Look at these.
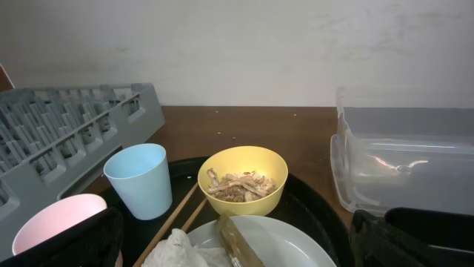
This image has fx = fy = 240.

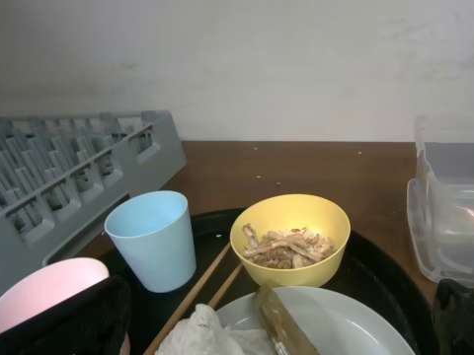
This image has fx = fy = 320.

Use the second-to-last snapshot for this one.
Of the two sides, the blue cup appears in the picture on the left.
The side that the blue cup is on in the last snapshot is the left.
